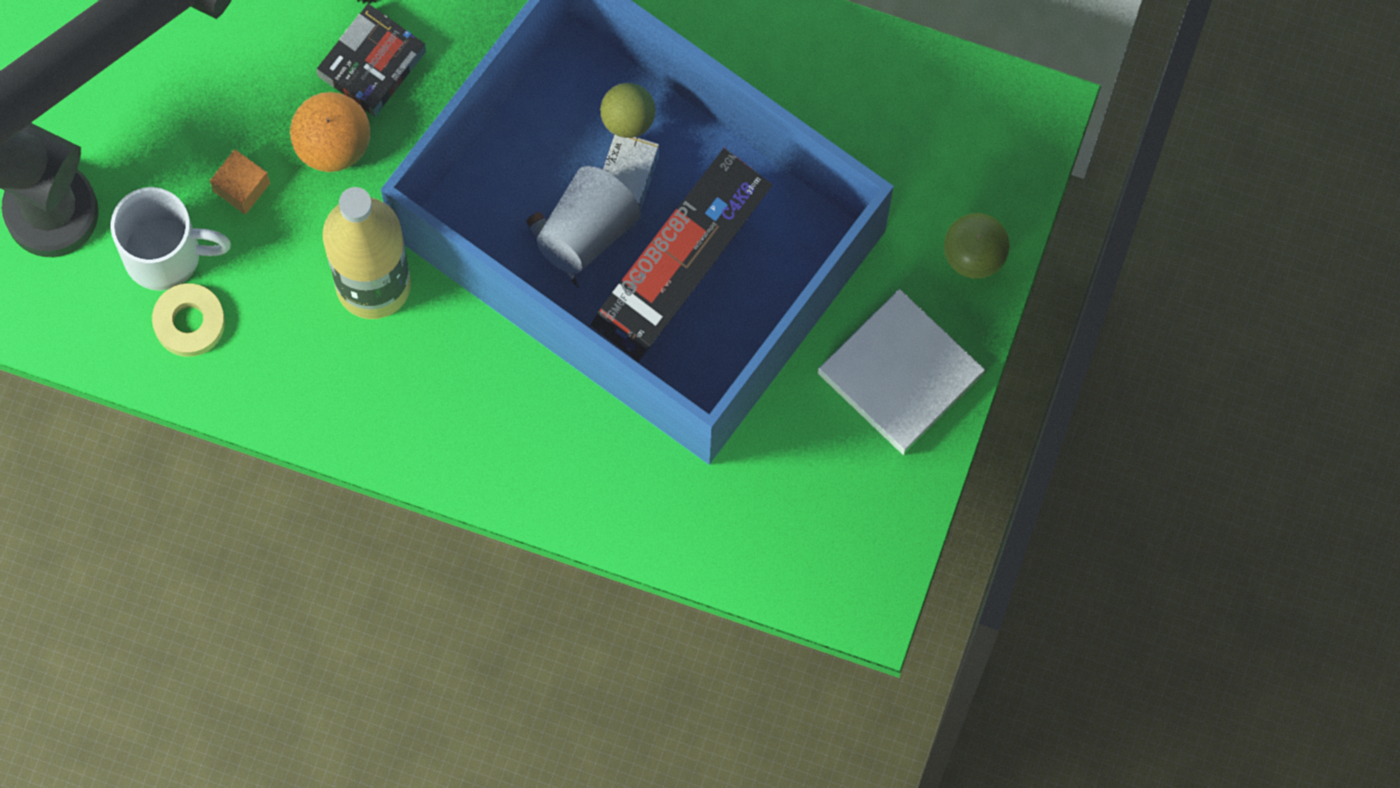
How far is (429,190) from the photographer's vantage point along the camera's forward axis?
481.4 centimetres

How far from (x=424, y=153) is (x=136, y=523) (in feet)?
3.255

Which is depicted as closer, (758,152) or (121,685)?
(758,152)

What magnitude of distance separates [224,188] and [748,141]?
530 mm

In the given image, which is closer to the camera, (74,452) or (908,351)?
(908,351)

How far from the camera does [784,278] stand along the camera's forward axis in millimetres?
4818

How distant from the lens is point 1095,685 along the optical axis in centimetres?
548.7

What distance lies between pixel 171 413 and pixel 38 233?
0.224m

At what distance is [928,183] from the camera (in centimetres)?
484.5

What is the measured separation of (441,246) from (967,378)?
542mm

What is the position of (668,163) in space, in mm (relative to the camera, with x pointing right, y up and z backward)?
(-32, 233, -4844)

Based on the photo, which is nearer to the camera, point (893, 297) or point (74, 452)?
point (893, 297)

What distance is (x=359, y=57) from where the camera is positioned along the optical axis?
15.878 feet

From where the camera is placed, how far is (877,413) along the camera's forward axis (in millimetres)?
4768

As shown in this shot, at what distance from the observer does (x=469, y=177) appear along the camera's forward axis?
4.839 meters

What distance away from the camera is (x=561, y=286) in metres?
4.814

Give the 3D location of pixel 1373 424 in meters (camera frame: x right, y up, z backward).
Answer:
(0.783, -0.035, -5.561)
